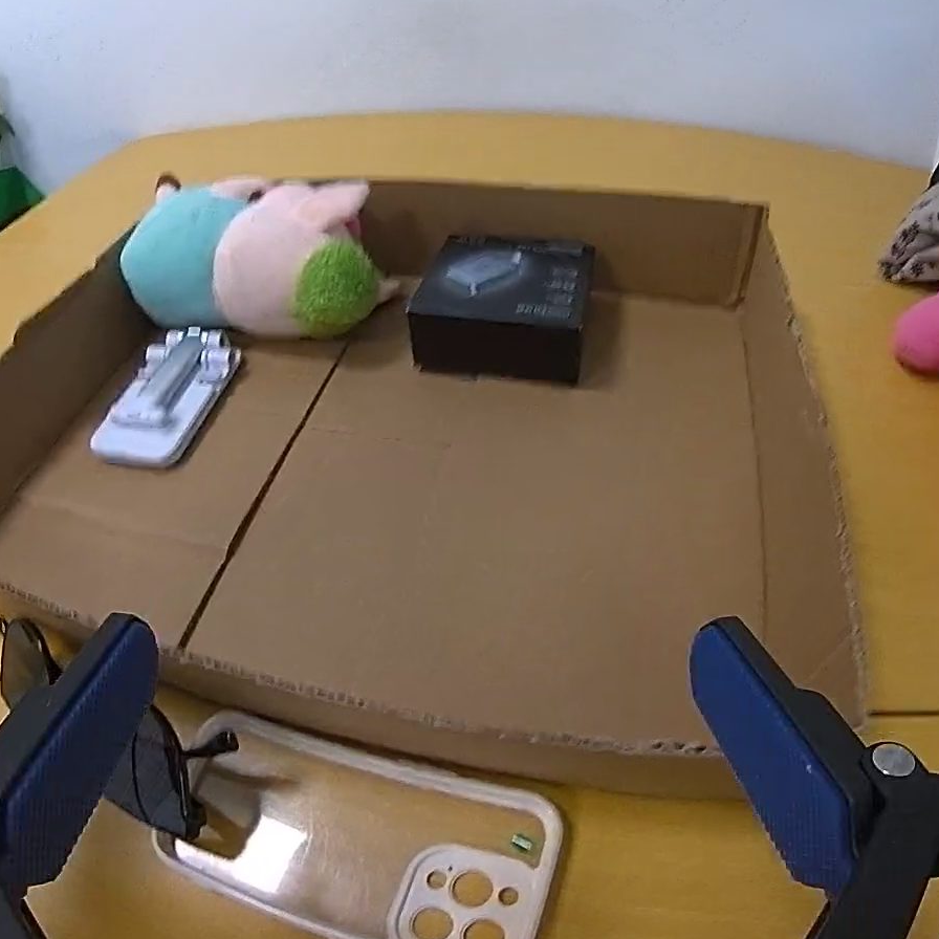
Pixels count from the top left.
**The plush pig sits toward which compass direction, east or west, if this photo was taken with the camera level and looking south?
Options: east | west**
east

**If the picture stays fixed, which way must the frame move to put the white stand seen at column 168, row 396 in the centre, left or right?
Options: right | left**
left

